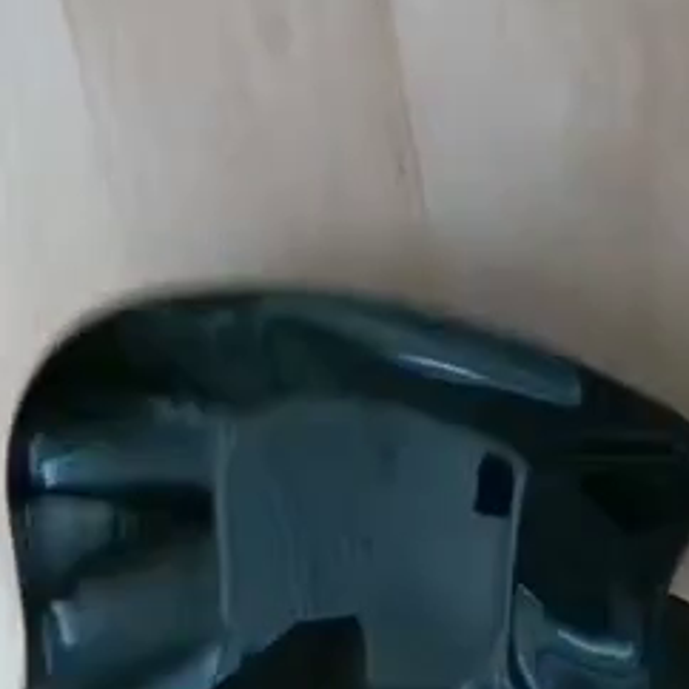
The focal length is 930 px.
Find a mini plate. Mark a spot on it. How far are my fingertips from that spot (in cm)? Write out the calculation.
Where the fingertips would meet: at (491, 629), depth ≈ 11.0 cm
Mini plate: at (340, 562), depth ≈ 10.6 cm
Ahead = object depth - fingertip depth = 10.6 - 11.0 = -0.4 cm
Right of the fingertips ≈ -1.8 cm
Down from the fingertips ≈ -0.8 cm
Total distance = √(ahead² + right² + down²) = √((-0.4)² + (-1.8)² + (-0.8)²) = 2.0 cm
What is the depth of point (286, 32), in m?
0.11
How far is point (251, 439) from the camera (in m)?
0.10
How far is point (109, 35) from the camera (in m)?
0.12
